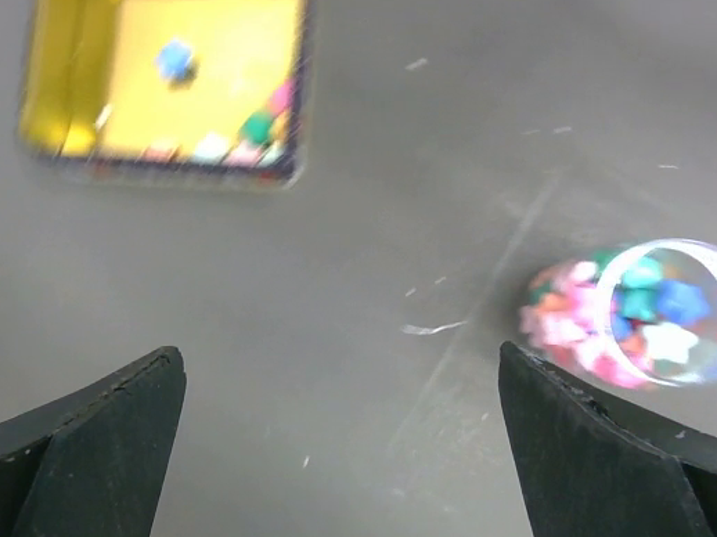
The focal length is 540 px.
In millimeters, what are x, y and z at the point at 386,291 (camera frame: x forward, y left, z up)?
(359, -18, -15)

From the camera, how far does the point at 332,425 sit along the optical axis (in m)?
0.35

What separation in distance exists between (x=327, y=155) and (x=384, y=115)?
0.156 feet

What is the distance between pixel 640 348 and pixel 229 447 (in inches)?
9.92

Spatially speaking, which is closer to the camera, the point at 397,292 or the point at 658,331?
the point at 658,331

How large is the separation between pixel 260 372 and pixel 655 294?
0.23m

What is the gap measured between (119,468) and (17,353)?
0.32m

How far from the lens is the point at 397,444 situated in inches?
13.66

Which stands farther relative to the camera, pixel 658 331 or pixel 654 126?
pixel 654 126

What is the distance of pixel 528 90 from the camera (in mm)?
373

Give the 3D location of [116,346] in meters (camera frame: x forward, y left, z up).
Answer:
(0.359, 0.165, -0.053)

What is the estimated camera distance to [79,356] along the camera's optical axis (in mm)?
359

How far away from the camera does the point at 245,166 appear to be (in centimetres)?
35.8

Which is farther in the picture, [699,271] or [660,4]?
[660,4]

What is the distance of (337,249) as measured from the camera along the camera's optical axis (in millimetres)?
364

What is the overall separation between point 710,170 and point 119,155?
393 mm

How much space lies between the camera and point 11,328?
1.192ft

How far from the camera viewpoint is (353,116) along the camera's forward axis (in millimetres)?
375

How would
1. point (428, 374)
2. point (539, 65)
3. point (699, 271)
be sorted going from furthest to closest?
1. point (539, 65)
2. point (428, 374)
3. point (699, 271)

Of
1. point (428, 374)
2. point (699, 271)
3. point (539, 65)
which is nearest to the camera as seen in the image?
point (699, 271)

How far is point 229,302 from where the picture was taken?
361 millimetres

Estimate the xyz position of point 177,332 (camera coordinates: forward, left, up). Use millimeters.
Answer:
(360, 122, -44)

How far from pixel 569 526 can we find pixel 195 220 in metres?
0.32
